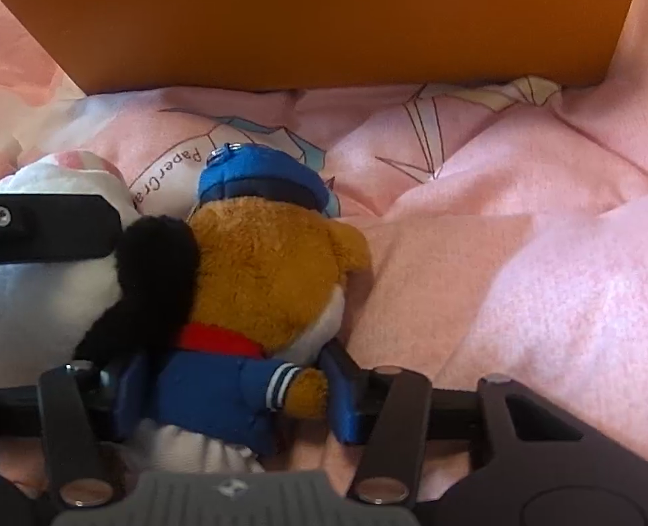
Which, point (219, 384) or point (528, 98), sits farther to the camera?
point (528, 98)

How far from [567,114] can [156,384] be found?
210mm

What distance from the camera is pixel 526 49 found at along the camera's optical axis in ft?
0.670

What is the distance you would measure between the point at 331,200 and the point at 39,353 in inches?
4.80

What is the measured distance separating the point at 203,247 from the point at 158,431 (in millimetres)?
55

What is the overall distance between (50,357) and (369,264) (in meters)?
0.100

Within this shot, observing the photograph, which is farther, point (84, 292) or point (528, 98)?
point (528, 98)

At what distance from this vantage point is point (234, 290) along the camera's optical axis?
136mm

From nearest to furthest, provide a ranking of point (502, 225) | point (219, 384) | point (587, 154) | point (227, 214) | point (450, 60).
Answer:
1. point (219, 384)
2. point (227, 214)
3. point (502, 225)
4. point (587, 154)
5. point (450, 60)

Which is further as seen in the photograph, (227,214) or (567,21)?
(567,21)

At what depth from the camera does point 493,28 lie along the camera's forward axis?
0.195 metres

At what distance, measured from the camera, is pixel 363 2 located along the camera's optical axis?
18.9 cm

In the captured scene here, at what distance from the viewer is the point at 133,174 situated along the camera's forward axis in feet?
0.682

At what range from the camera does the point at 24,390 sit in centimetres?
8.4

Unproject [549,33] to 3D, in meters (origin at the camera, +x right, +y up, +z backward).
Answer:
(0.105, 0.098, -0.192)

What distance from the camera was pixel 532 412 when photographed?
83mm

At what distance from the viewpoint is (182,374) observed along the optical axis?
0.113m

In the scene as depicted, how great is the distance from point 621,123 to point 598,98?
0.066ft

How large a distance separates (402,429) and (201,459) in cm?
5.1

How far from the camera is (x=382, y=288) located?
16.4cm

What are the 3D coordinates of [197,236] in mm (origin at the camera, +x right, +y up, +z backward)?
(-36, 7, -139)

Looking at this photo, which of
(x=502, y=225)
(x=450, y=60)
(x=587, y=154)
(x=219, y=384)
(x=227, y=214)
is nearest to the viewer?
(x=219, y=384)

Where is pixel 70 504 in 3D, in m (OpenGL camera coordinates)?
(-0.029, -0.030, -0.050)
